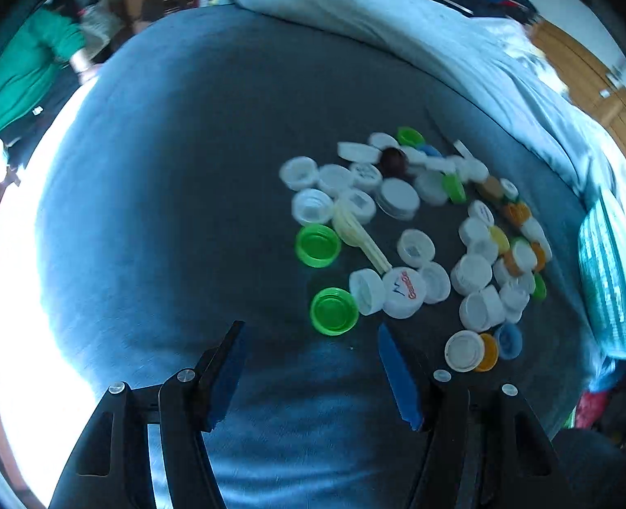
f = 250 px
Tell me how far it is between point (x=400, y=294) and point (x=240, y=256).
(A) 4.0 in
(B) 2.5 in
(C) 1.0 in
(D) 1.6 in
A

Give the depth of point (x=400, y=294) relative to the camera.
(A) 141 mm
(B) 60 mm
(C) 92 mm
A

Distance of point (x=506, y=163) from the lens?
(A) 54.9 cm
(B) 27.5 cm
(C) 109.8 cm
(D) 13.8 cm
B

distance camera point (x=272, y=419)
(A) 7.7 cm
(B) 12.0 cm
B

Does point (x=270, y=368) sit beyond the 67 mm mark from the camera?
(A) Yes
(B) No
A

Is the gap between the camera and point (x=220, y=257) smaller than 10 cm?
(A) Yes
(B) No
B

